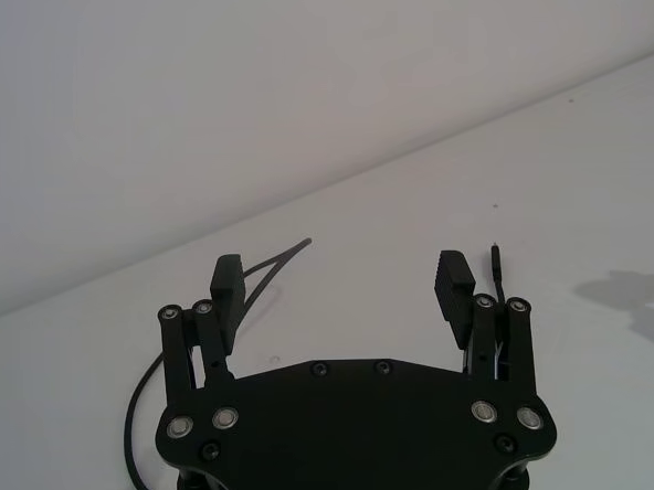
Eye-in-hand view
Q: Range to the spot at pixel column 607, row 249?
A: 40.1 centimetres.
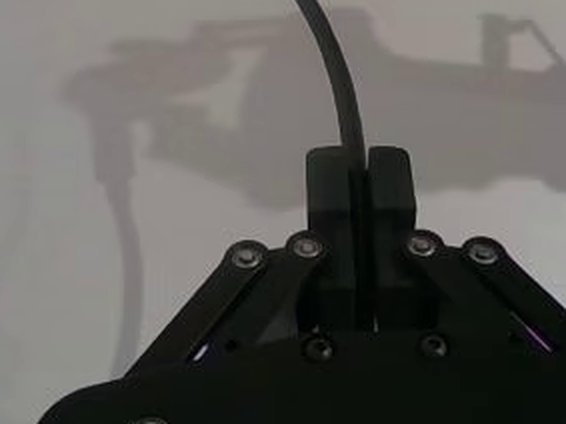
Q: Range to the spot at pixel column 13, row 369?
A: 27.8 centimetres.
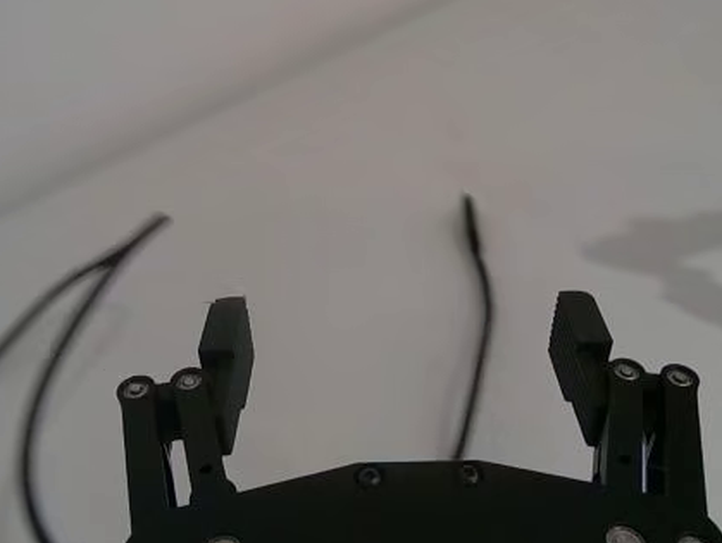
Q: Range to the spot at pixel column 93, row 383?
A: 36.0 centimetres.
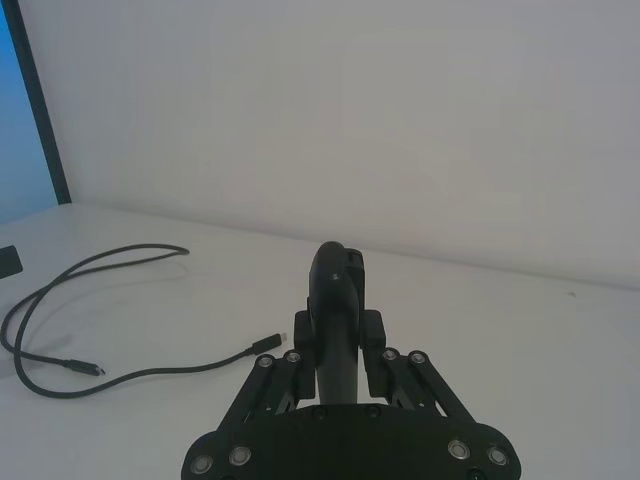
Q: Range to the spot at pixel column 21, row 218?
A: 66.1 centimetres.
